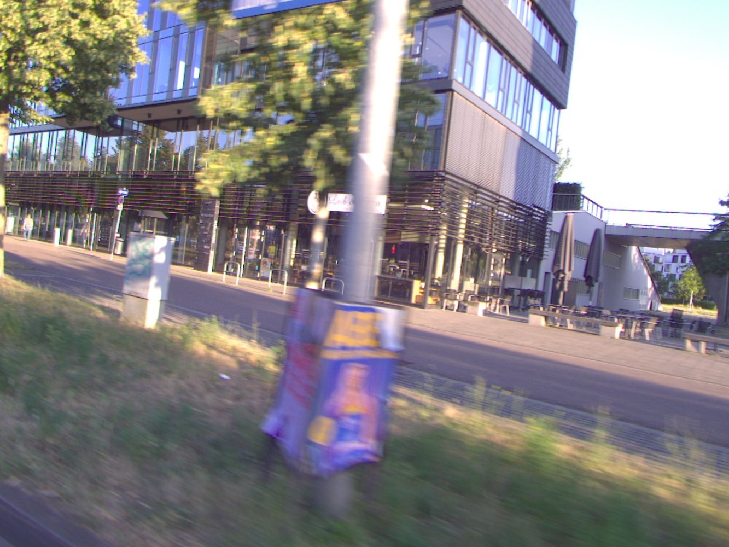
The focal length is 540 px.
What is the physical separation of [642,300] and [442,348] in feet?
161

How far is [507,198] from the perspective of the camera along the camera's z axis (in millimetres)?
24587

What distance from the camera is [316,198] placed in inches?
233

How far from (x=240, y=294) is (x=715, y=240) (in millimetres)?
31935

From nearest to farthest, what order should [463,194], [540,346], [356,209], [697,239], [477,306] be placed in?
[356,209] < [540,346] < [477,306] < [463,194] < [697,239]

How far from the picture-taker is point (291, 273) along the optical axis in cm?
2465

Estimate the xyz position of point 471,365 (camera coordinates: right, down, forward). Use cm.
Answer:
(202, 168, 1021)

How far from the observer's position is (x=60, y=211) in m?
39.3

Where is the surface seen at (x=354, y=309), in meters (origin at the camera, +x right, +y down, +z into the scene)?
(-0.05, 0.18, 2.78)

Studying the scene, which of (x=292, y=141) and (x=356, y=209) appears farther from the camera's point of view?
(x=292, y=141)

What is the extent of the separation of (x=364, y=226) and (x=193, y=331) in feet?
18.6

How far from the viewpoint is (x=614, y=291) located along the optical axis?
43.6m

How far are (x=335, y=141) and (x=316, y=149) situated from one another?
26 cm

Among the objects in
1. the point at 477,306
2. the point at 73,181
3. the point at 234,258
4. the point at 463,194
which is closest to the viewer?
the point at 477,306

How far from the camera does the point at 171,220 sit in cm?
3036

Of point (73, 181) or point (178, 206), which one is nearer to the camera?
point (178, 206)

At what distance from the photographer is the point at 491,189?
2382cm

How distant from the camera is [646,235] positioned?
1477 inches

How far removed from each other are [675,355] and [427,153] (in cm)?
1266

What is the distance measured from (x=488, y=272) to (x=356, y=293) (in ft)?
72.2

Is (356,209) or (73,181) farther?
(73,181)

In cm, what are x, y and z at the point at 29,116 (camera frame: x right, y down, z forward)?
(-1199, -540, 1954)

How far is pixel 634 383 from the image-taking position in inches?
404
